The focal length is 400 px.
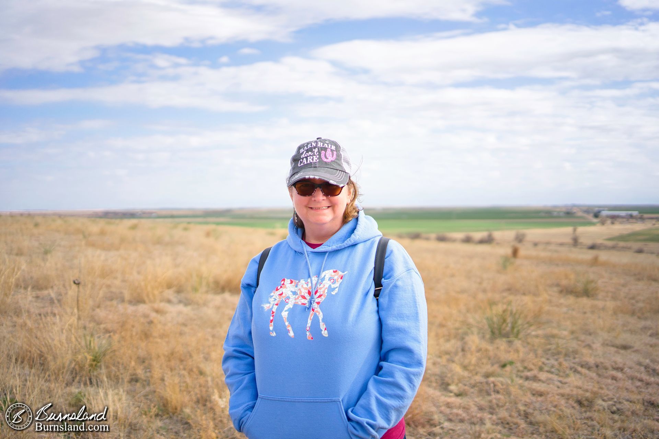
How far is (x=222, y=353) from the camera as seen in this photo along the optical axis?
462cm

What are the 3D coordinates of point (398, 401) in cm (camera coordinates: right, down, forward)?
(30, 79, 173)

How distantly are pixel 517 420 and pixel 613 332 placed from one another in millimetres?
3464

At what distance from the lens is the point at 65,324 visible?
4.25 metres

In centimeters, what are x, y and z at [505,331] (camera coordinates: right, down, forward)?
(256, 164, 579)

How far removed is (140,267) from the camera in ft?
27.9

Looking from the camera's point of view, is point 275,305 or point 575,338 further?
point 575,338

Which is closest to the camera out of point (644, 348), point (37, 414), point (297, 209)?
point (297, 209)

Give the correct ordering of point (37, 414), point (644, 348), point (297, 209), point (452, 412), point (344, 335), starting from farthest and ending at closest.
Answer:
point (644, 348), point (452, 412), point (37, 414), point (297, 209), point (344, 335)

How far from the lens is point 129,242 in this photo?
11.8m

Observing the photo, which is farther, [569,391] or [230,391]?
[569,391]

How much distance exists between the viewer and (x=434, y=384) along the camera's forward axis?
4.43 meters

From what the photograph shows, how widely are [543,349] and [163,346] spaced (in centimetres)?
487

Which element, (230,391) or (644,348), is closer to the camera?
(230,391)

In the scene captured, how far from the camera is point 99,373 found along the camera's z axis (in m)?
3.87

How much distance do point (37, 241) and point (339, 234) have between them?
10521 mm

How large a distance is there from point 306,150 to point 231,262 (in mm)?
8476

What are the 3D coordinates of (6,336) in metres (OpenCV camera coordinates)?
(-3.18, 1.15, 3.91)

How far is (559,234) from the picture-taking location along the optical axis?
19438mm

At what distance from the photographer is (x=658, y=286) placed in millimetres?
9016

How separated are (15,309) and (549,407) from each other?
597cm

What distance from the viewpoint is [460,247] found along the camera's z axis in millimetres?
23609

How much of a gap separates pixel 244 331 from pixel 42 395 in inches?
96.8
